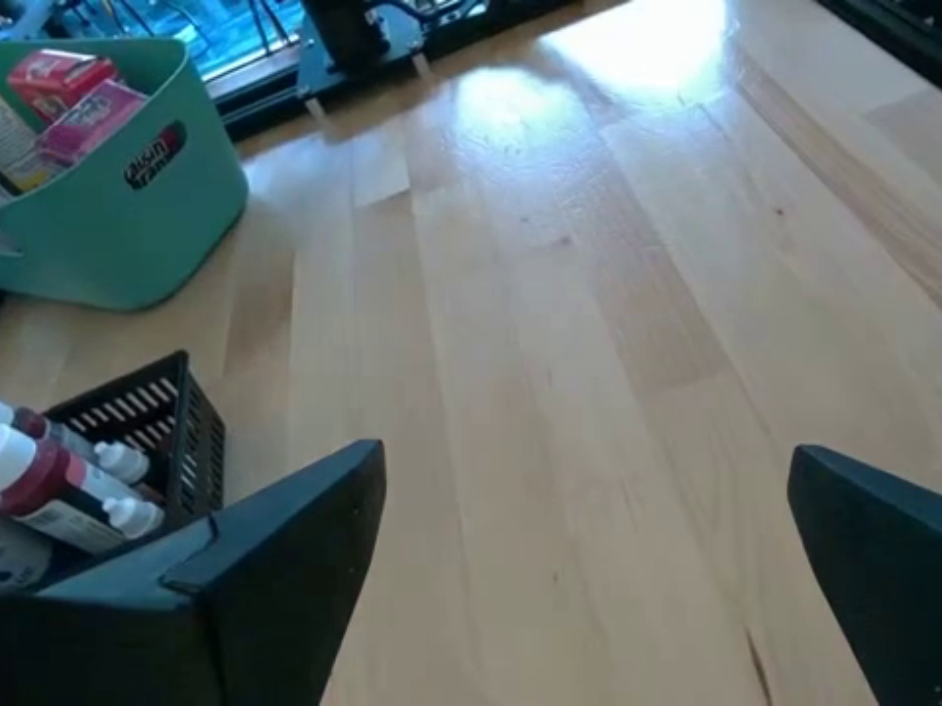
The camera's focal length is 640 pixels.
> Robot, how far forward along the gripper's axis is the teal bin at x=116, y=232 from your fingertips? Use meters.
0.324
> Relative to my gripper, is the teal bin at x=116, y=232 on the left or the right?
left
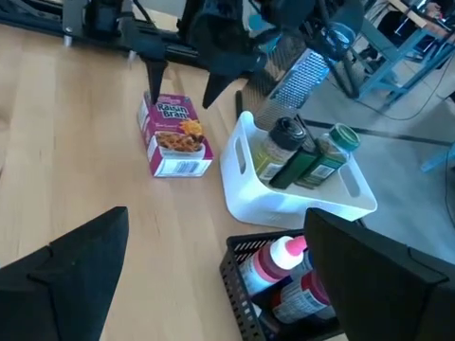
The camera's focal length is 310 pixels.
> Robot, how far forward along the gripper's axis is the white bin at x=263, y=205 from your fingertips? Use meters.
0.239
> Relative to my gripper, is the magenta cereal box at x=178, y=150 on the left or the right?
left
